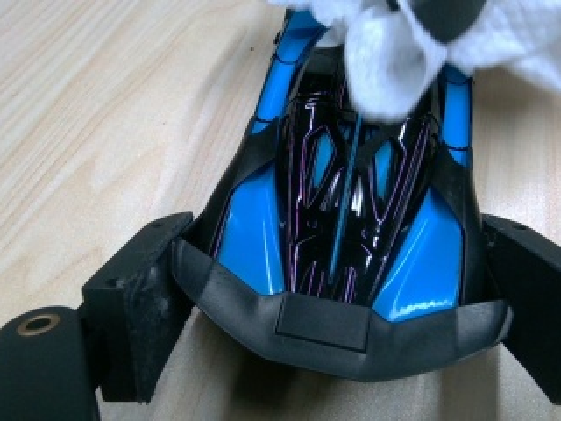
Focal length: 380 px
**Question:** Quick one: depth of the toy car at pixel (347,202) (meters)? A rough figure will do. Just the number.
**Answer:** 0.08

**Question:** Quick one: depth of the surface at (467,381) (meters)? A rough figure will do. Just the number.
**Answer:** 0.09

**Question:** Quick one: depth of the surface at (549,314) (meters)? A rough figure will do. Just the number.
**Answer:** 0.06

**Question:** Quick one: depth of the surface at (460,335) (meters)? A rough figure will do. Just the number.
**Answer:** 0.06

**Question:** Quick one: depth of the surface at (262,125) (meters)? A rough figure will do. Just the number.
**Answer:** 0.09

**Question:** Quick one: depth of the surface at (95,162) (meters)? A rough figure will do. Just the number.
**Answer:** 0.14

